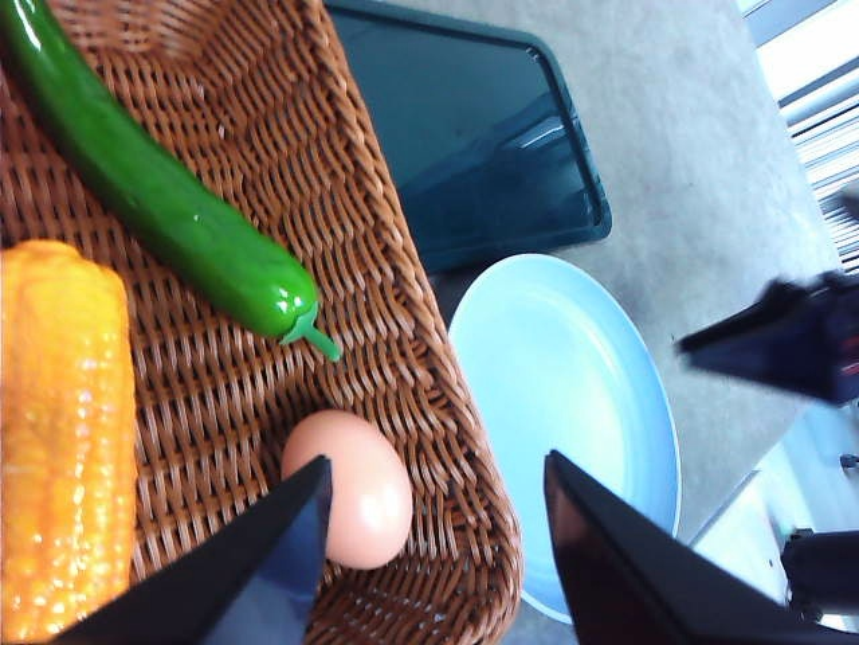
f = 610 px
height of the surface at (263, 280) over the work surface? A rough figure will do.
The surface at (263, 280) is 0.05 m above the work surface.
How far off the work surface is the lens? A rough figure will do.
The camera is 0.24 m above the work surface.
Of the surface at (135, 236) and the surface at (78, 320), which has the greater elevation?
The one that's higher is the surface at (78, 320).
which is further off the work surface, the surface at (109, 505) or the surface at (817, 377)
The one that's higher is the surface at (817, 377).
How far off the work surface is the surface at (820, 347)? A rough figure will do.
Measured up from the work surface, the surface at (820, 347) is at 0.13 m.
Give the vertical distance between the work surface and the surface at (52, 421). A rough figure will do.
The surface at (52, 421) is 0.06 m above the work surface.
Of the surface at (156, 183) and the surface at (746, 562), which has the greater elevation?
The one that's higher is the surface at (156, 183).
